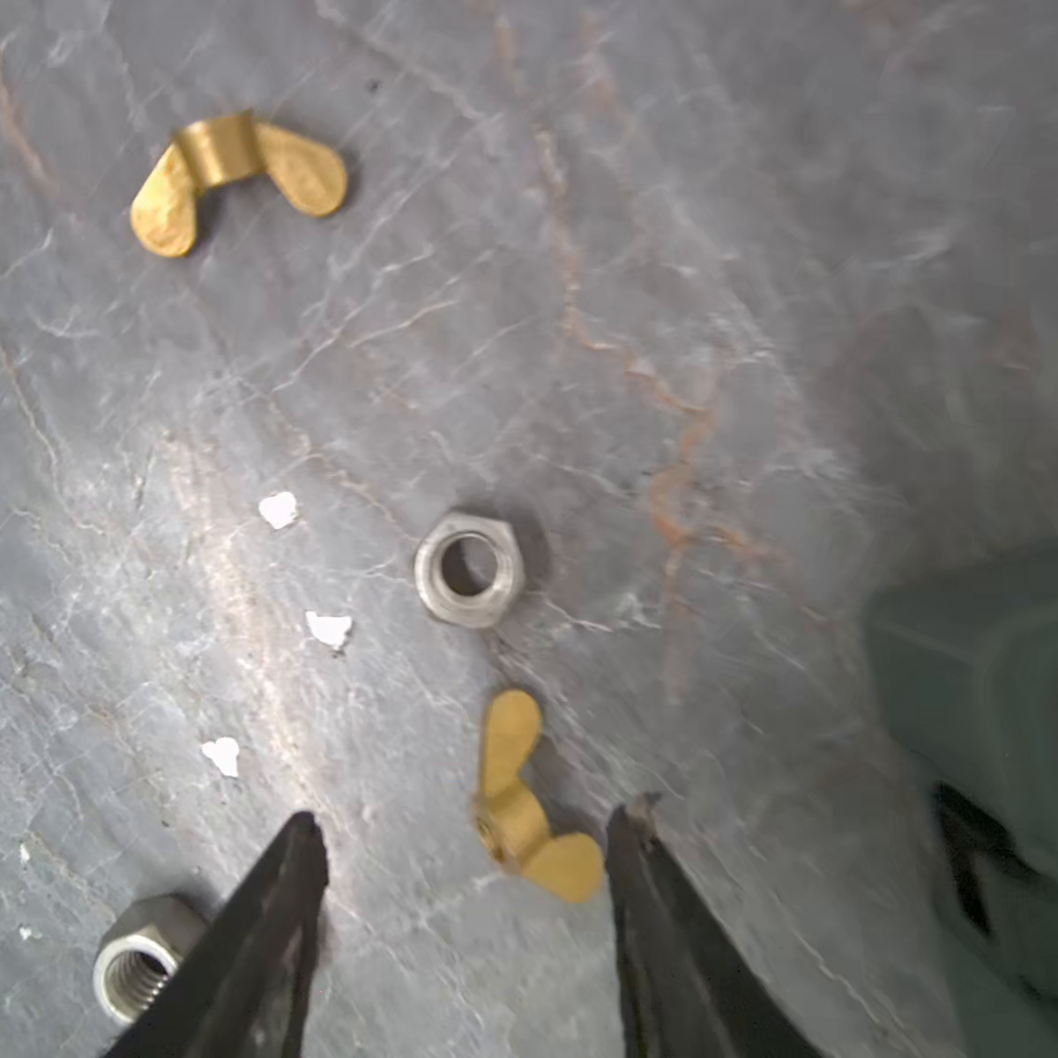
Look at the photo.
If the brass wing nut at (x=228, y=148) started tipping sideways toward the flatter silver nut at (x=475, y=611), which side of the brass wing nut at (x=228, y=148), right or left as the camera sees it, would need a brace?
=> right
Splitting the image down the middle, would the right piece hold less or more of the brass wing nut at (x=228, y=148) than the left piece?
=> less
Scanning the photo from top to bottom, do you reach the brass wing nut at (x=228, y=148) before the flatter silver nut at (x=475, y=611)?
=> yes
